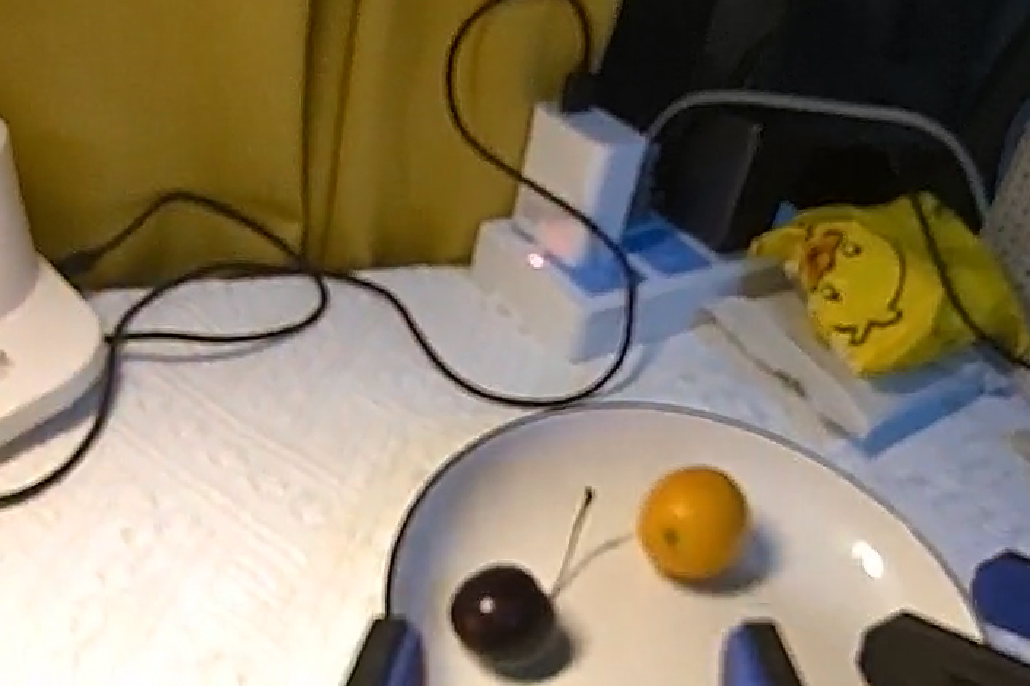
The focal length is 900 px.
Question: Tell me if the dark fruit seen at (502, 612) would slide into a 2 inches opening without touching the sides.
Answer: Yes

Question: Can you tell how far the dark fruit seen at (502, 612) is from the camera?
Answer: The dark fruit seen at (502, 612) sits about 9 inches away.

